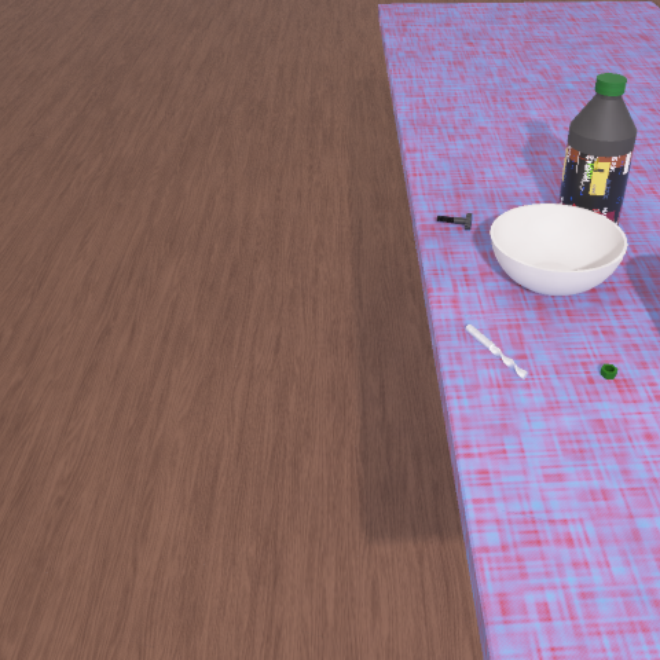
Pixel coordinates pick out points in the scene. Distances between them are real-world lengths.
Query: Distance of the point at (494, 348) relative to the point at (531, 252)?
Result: 7 inches
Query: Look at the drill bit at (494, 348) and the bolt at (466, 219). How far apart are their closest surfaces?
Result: 7 inches
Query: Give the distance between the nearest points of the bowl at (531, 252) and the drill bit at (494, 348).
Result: 3 inches
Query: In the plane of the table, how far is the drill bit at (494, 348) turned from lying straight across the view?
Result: 61°
